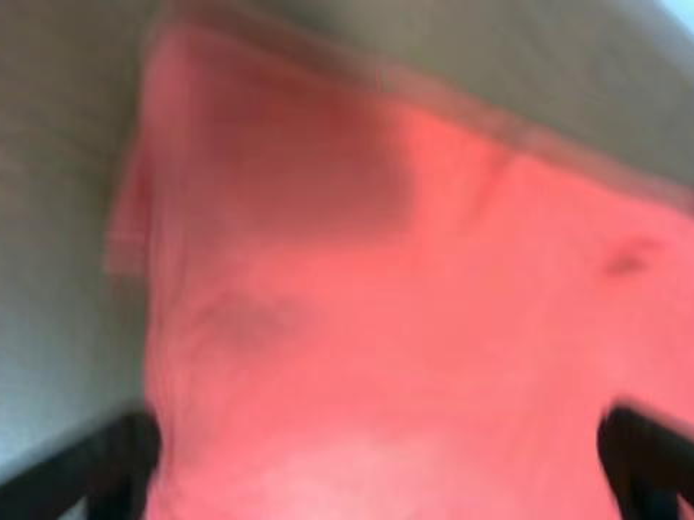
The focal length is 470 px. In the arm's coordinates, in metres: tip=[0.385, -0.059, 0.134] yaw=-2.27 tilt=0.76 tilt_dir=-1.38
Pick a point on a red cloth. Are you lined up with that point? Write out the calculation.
Red cloth: at (420, 291)
Going straight down, the gripper lands at: (217, 361)
Offset right in the image ≈ 0.113 m
Offset up in the image ≈ 0.037 m
Image right, in the arm's axes = (cos(yaw), sin(yaw)) = (cos(-2.27), sin(-2.27)) = (-0.644, -0.765)
Image up, in the arm's axes = (-sin(yaw), cos(yaw)) = (0.765, -0.644)
Move = offset right × image right + offset up × image up = 0.113 × (-0.644, -0.765) + 0.037 × (0.765, -0.644) = (-0.044, -0.110) m
Target = tip + move = (0.385, -0.059) + (-0.044, -0.110) = (0.341, -0.169) m
Distance to move = √((-0.044)² + (-0.110)²) = 0.118 m
Lined up (within 0.02 m)? 0.118 ≥ 0.02, so no
